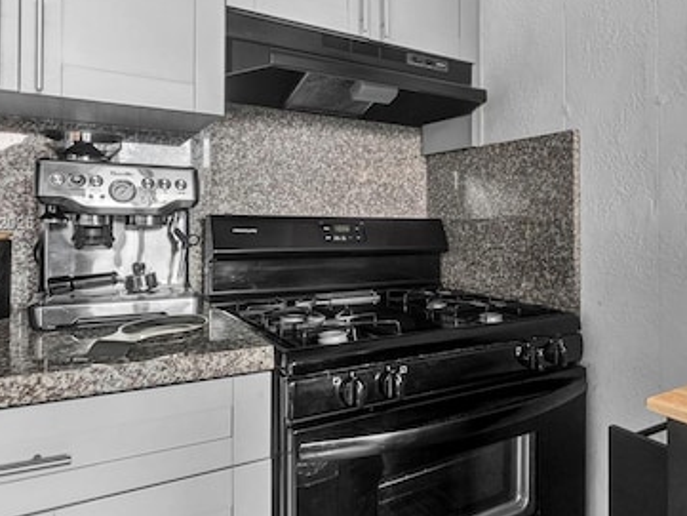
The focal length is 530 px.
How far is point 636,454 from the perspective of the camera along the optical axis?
87 centimetres

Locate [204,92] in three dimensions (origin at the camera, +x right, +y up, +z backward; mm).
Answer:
(-347, 427, -1378)

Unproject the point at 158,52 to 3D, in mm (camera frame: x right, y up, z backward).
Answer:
(-443, 505, -1321)

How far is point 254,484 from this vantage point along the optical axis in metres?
1.12

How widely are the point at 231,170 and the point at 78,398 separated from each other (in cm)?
94

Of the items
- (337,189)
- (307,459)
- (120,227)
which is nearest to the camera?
(307,459)

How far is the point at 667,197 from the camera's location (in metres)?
1.24

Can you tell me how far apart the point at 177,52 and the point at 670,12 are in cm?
123

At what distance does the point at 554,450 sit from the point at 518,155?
35.3 inches

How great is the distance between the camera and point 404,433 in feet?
3.85

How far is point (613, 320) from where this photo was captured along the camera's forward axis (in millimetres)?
1410

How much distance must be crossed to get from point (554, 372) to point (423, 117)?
101 centimetres

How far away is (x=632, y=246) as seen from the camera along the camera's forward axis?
134 centimetres

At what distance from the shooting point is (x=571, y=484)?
4.71 feet

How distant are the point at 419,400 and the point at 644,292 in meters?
0.66

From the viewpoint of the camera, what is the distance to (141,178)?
1.45m

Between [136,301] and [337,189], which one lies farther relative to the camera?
[337,189]

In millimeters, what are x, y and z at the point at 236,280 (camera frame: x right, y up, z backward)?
(-320, -66, -1702)

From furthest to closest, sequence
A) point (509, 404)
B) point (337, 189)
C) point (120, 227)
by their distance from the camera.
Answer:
1. point (337, 189)
2. point (120, 227)
3. point (509, 404)

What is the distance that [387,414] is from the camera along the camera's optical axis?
1177mm

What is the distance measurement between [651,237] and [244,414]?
3.49 feet

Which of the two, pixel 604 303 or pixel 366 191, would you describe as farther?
pixel 366 191
